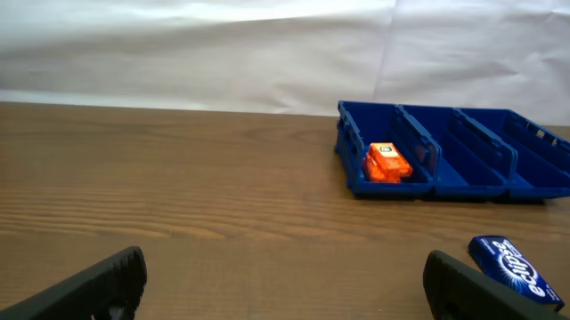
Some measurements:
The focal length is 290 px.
### Along the gripper's forward direction, how far do the fingertips have left to the blue packet (cm)?
15

### Relative to my fingertips, how far to the side is the blue packet (cm)? Count right as positive.
+21

